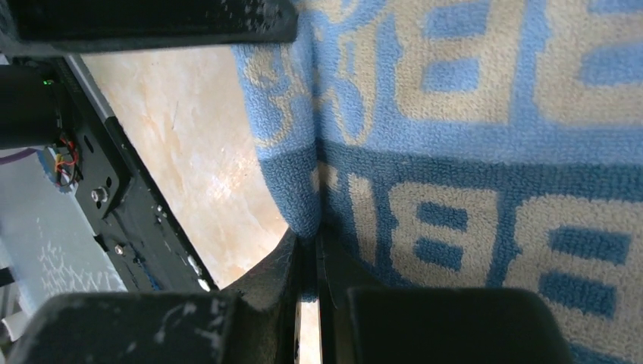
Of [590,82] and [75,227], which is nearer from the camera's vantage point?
[590,82]

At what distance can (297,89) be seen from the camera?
0.385 feet

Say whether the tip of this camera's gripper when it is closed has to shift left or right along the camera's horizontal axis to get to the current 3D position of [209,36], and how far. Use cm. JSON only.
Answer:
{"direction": "left", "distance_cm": 2.8}

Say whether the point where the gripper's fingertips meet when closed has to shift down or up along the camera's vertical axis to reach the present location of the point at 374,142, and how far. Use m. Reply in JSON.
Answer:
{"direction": "up", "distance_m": 0.035}

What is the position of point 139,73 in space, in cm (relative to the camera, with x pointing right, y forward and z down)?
(-11.9, 21.1, -7.2)

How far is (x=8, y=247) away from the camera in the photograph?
51.0 centimetres

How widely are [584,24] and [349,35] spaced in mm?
64

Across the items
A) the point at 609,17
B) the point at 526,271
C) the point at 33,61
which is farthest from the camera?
the point at 33,61

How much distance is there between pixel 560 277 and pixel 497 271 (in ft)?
0.052

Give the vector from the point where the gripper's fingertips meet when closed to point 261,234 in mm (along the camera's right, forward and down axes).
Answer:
(-30, 35, 8)

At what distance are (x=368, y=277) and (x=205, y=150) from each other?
0.141 m

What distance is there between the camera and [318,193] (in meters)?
0.127

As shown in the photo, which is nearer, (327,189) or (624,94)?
(624,94)

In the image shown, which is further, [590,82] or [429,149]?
[429,149]

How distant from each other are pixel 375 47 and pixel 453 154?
0.042 meters

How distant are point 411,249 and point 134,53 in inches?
8.17

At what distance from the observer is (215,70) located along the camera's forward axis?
0.560 ft

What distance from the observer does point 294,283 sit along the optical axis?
0.081 metres

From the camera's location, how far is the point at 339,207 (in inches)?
5.15

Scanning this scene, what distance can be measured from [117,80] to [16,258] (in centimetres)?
46.6

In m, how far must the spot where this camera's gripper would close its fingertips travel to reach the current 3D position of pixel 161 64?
0.139

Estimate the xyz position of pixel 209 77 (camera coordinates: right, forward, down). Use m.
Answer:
(-0.060, 0.175, -0.057)

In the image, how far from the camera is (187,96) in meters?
0.190

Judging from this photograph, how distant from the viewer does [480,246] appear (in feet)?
0.334

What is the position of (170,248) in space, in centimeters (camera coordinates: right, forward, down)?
(-11.2, 24.2, 4.8)

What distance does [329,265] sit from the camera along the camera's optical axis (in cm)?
9.4

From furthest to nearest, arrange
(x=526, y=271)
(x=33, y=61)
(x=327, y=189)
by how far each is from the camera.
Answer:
(x=33, y=61) → (x=327, y=189) → (x=526, y=271)
